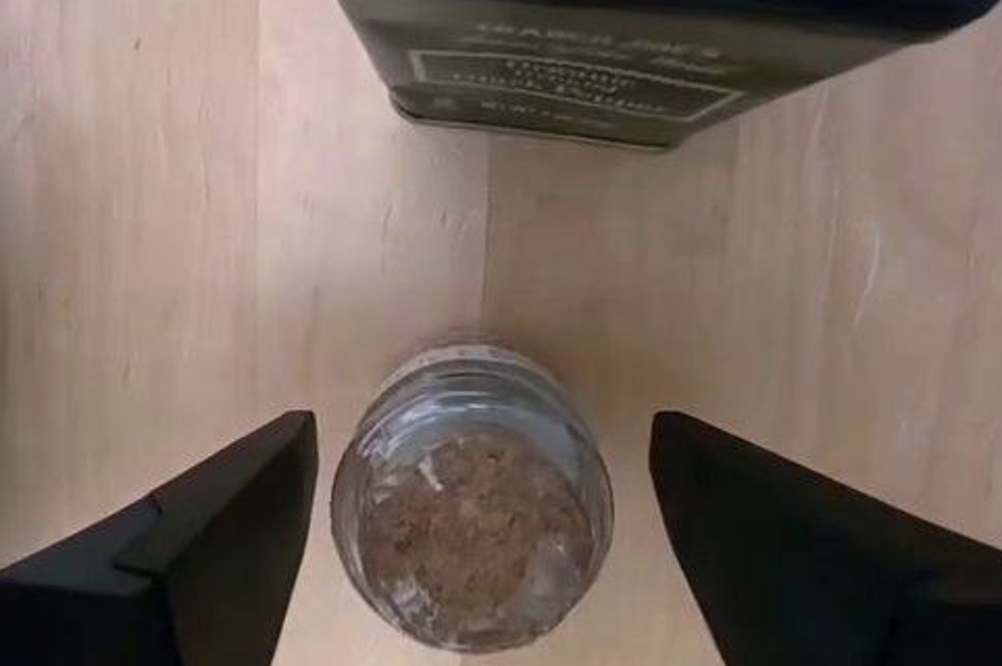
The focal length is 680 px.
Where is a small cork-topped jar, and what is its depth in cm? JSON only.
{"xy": [471, 496], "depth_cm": 8.0}
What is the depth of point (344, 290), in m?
0.137
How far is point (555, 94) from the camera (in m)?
0.090
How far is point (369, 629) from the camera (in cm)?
14.9
